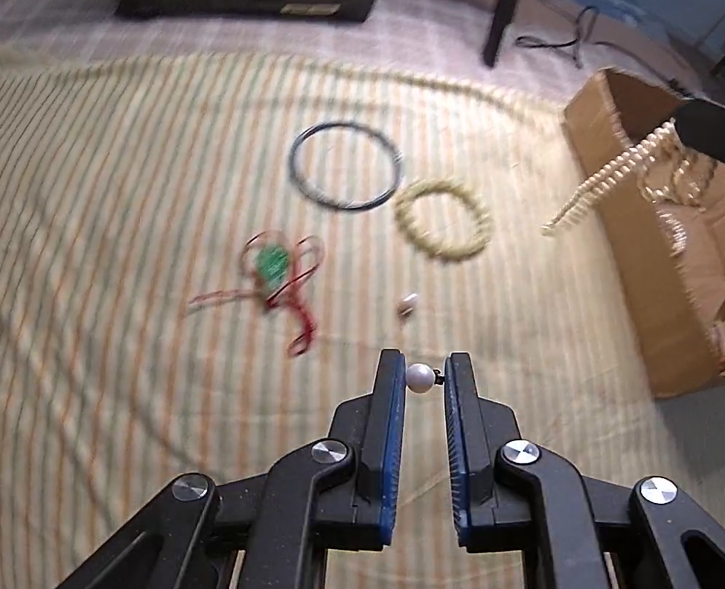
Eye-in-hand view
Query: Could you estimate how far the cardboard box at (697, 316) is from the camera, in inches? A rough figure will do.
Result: About 8 in.
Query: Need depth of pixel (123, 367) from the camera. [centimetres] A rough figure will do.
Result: About 20 cm.
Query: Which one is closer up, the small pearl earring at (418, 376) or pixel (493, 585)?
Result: The small pearl earring at (418, 376).
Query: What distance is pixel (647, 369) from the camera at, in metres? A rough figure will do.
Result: About 0.26 m.
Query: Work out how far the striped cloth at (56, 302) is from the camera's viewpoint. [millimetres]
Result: About 197 mm.
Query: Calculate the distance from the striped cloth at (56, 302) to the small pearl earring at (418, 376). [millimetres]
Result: About 191 mm.
